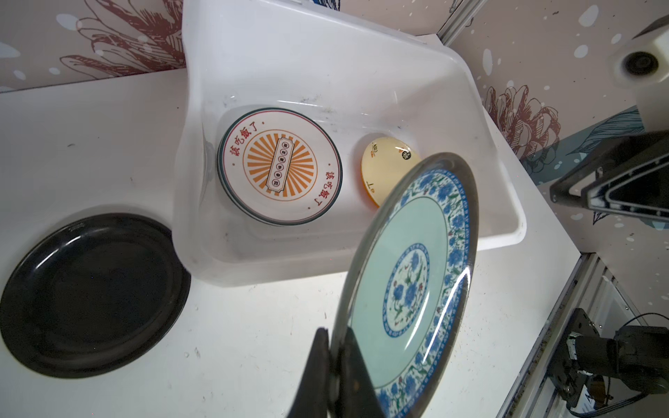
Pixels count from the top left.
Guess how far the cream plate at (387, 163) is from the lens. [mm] 446 mm
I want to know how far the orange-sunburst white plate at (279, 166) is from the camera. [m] 0.357 m
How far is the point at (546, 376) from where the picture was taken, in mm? 447 mm
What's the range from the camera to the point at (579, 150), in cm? 59.1 cm
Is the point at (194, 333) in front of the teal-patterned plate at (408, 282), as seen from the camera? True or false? false
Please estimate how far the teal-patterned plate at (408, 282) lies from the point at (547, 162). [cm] 77.2 cm
